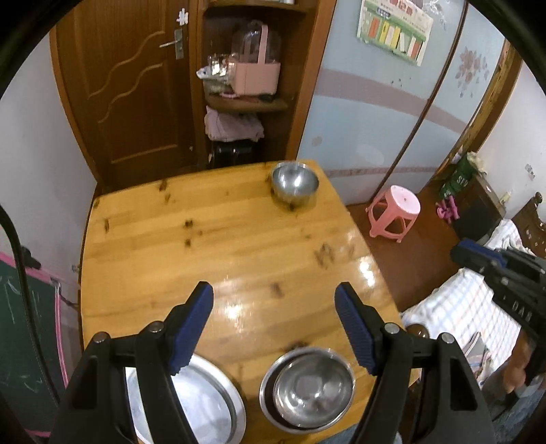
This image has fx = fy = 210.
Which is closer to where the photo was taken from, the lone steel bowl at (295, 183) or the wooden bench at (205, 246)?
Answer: wooden bench
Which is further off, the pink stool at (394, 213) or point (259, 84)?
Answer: pink stool at (394, 213)
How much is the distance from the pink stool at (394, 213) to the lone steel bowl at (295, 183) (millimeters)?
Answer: 956
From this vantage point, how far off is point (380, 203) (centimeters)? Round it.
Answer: 139
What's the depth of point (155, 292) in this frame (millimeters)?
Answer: 344
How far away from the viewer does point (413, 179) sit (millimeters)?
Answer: 1415
